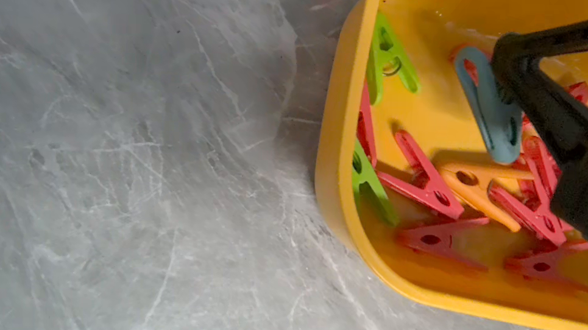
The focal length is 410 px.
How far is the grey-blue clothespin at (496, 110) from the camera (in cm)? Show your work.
Physical size ≈ 5.8 cm
Endpoints: (471, 46), (515, 159)
Size in the image = √((515 − 471)² + (159 − 46)²) = 121 px
Depth = focal length × physical size / size in the image = 410 × 5.8 / 121 = 19.7 cm
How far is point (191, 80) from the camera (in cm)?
21.7
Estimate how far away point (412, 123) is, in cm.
24.0
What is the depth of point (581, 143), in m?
0.140
